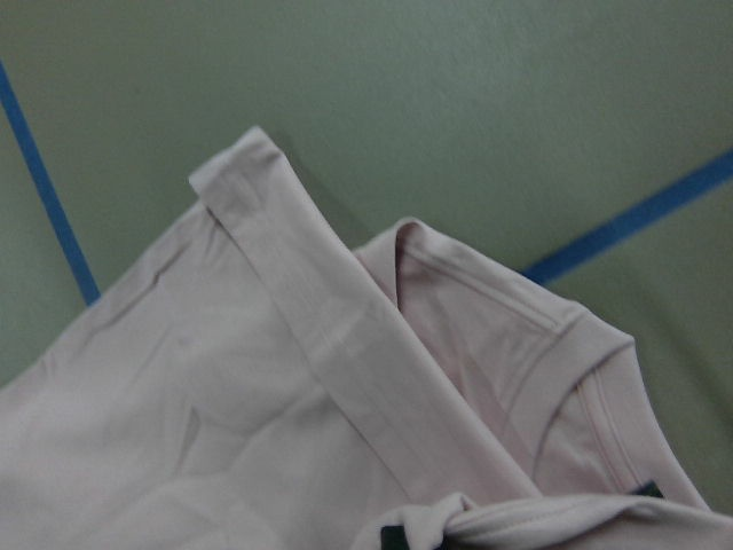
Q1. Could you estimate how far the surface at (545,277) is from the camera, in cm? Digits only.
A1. 22.2

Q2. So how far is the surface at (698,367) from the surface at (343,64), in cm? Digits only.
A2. 20.2

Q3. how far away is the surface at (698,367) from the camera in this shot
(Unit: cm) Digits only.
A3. 20.6

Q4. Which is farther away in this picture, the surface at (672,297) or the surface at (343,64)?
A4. surface at (343,64)

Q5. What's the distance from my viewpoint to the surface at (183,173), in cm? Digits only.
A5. 27.1

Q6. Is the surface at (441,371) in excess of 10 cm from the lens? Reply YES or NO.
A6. YES.

